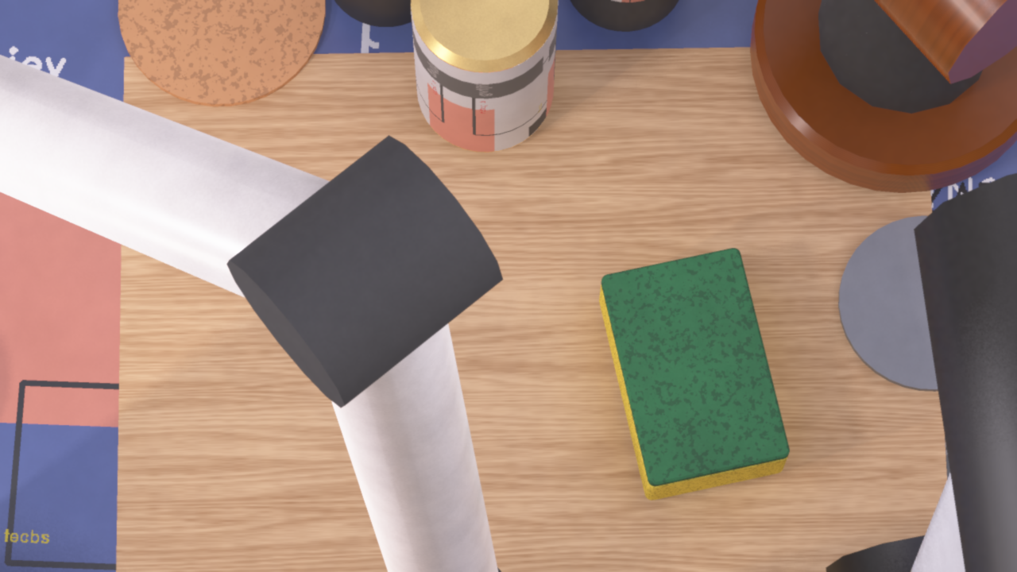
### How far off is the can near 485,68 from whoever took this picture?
1.44 m.

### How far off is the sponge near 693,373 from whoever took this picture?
1.48 m.

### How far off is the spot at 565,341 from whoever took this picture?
1.52 m.

